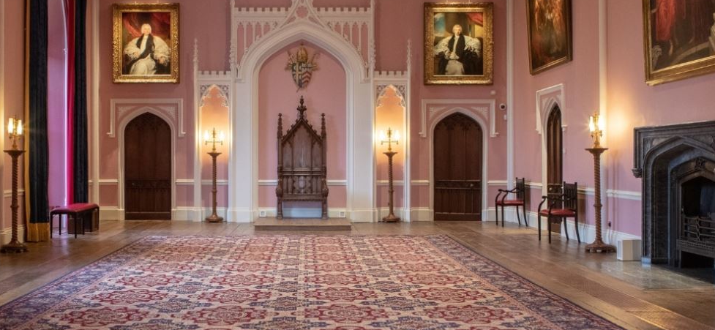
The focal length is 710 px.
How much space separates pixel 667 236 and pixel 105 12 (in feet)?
38.2

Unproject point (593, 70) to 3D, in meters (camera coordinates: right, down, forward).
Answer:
(3.60, -1.46, 11.27)

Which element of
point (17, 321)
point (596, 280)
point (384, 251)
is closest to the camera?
point (17, 321)

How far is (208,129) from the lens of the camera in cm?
1499

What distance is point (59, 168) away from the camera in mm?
13137

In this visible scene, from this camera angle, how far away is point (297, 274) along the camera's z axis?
26.5 ft

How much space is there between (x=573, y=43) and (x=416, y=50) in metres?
4.12

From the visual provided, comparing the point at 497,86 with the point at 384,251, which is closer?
the point at 384,251

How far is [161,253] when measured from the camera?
975cm

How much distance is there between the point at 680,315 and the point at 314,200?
31.6 ft

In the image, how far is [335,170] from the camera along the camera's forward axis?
15395 mm

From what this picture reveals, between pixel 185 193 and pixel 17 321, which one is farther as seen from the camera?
pixel 185 193

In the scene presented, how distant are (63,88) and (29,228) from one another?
368 cm

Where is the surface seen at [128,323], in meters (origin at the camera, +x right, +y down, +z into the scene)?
(-1.83, 1.26, 5.56)

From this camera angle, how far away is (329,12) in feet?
49.1

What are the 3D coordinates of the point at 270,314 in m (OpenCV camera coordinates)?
(-0.74, 1.25, 5.96)

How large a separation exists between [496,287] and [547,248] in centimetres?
366

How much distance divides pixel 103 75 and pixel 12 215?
552 cm

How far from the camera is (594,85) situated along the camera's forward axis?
1120 cm

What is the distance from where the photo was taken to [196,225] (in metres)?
14.2

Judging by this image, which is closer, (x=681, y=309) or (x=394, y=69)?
(x=681, y=309)

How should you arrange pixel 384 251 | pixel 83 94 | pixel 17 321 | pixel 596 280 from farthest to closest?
1. pixel 83 94
2. pixel 384 251
3. pixel 596 280
4. pixel 17 321

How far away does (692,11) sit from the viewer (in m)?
8.37
